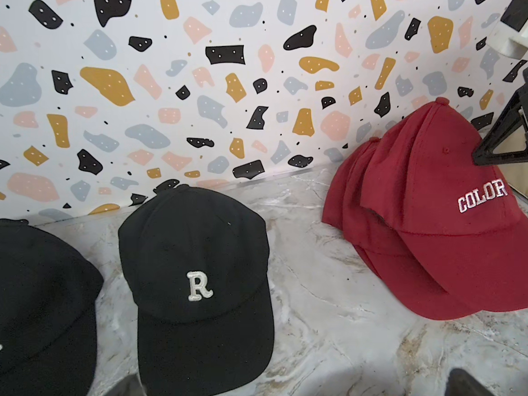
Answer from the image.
**Relative to my fingertips, how far to the side is the black caps at x=193, y=271? Report lengths in mm.**
It's 113 mm left.

**How far must the end effector move forward until its tips are level with the black caps at x=193, y=271? Report lengths in mm.**
218 mm.

